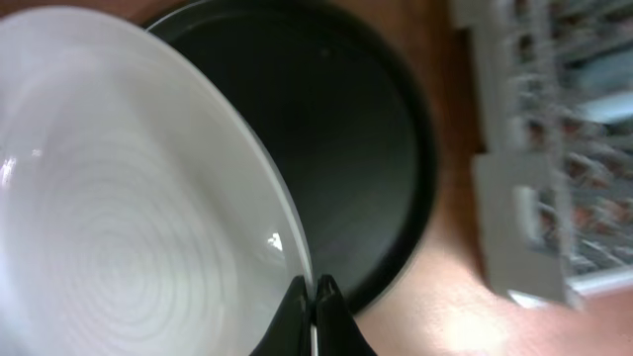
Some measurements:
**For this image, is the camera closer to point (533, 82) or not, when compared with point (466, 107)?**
Yes

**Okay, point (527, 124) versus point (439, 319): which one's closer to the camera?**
Point (527, 124)

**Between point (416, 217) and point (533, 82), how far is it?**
Approx. 0.186m

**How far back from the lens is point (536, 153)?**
Approx. 0.308m

